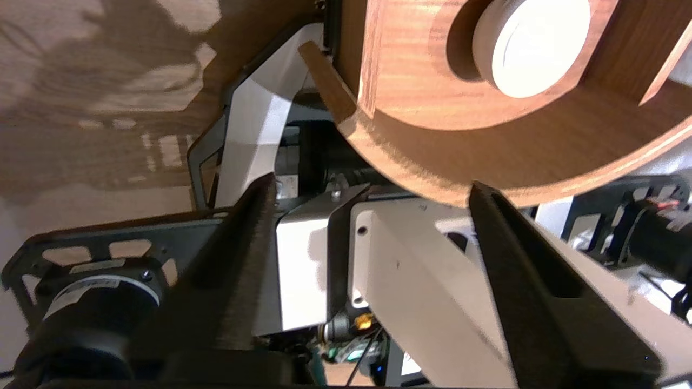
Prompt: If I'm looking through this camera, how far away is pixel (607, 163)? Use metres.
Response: around 0.294 metres

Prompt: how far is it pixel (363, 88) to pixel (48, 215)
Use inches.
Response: around 38.2 inches

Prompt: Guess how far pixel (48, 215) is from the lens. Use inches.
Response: around 33.9 inches

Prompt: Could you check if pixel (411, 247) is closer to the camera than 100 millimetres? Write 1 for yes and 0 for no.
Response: 0

